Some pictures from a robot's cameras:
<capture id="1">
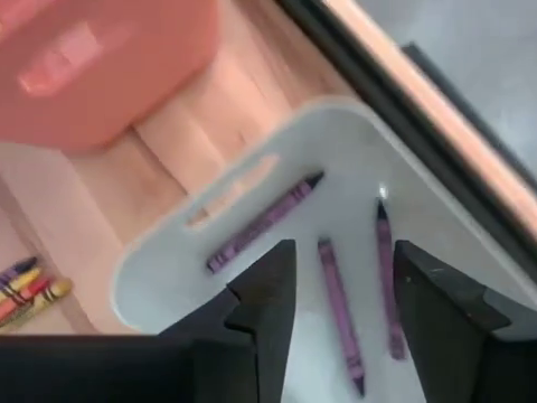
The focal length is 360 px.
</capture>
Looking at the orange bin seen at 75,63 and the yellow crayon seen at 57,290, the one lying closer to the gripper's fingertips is the orange bin.
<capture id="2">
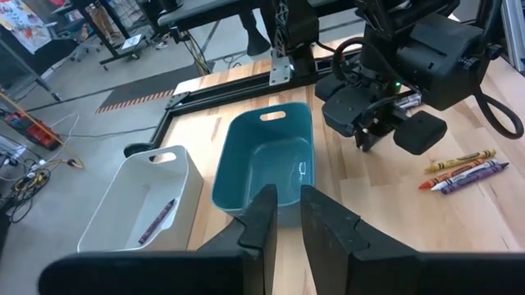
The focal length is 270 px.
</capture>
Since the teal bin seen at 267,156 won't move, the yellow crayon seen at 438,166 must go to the left in the image to meet it.
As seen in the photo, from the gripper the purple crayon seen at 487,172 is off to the right.
